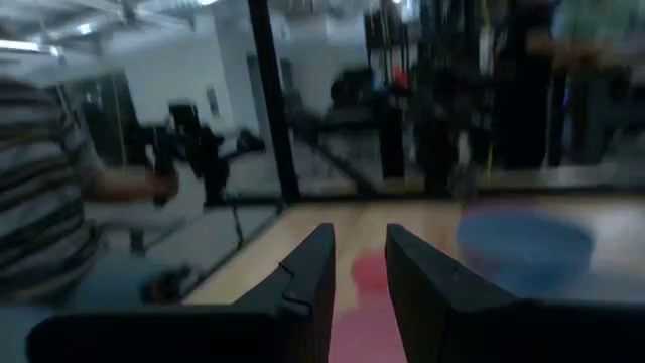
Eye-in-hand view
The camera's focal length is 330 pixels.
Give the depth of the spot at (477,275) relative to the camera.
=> Approximately 0.067 metres.
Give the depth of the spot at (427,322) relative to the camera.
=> Approximately 0.069 metres.
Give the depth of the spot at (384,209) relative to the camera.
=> Approximately 0.705 metres.
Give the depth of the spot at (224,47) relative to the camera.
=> Approximately 3.999 metres.
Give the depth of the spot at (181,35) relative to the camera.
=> Approximately 3.726 metres.
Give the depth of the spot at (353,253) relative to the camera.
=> Approximately 0.535 metres.
